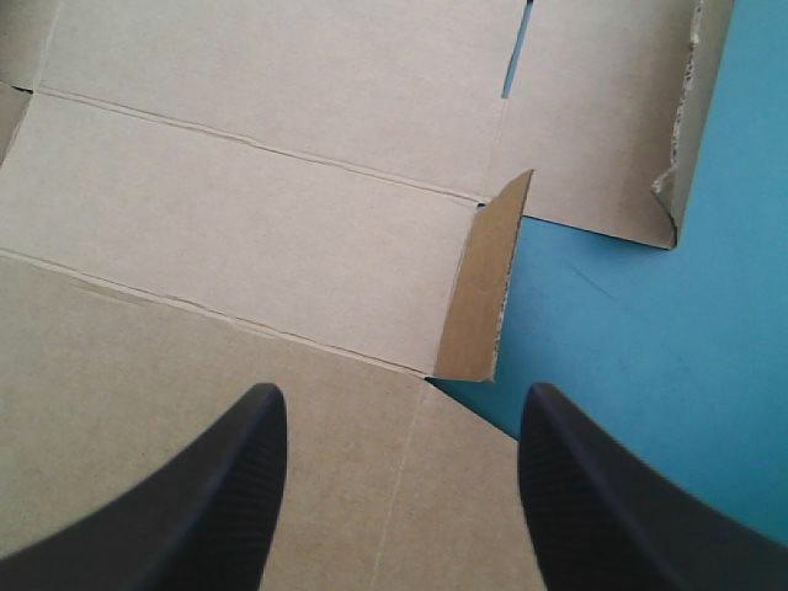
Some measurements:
Question: How much more forward travel do the fingers need to be level with the box at <248, 222>? No need to be exact.
Answer: around 23 cm

Question: How far left or right of the fingertips is the box at <248, 222>? No need to be exact.
Answer: 9 cm to the left

